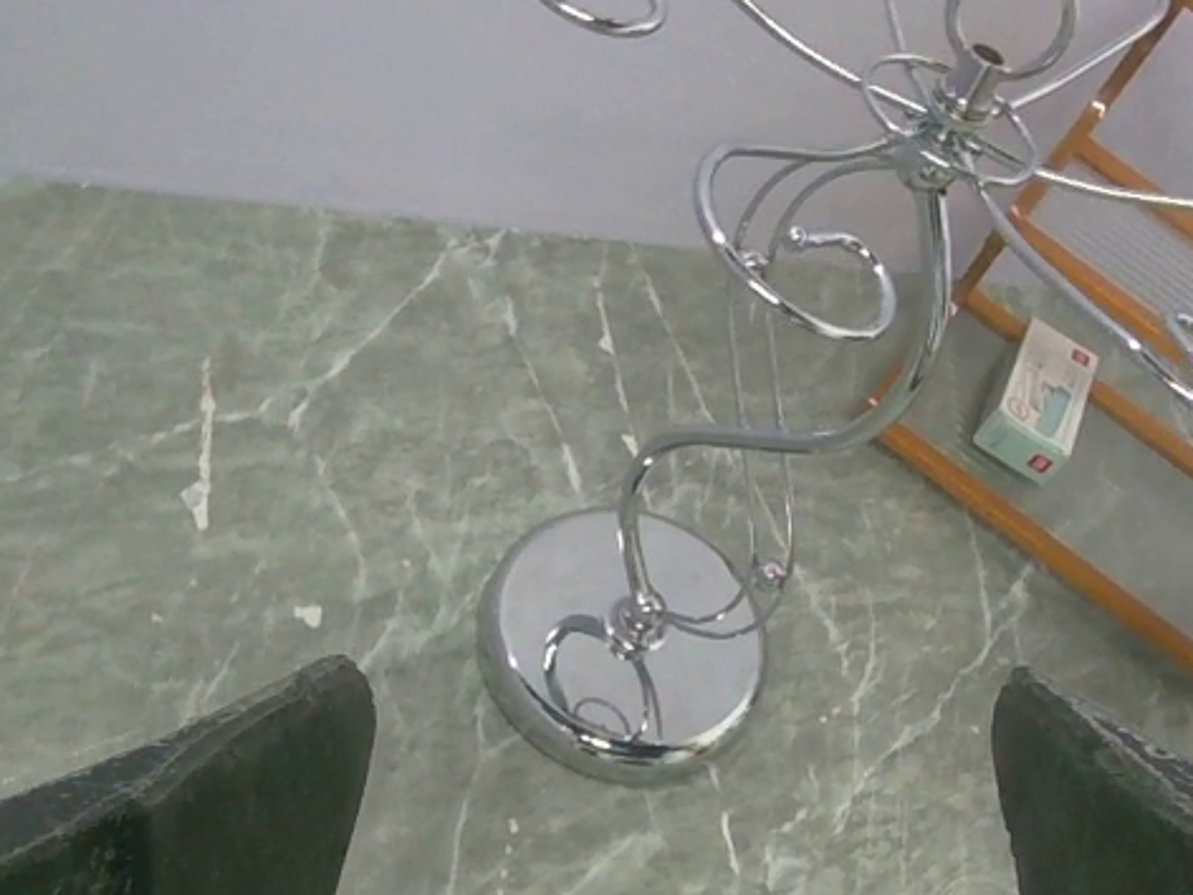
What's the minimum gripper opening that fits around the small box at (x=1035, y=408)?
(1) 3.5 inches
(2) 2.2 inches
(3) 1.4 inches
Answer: 2
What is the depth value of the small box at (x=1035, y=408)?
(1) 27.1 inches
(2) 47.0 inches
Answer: 1
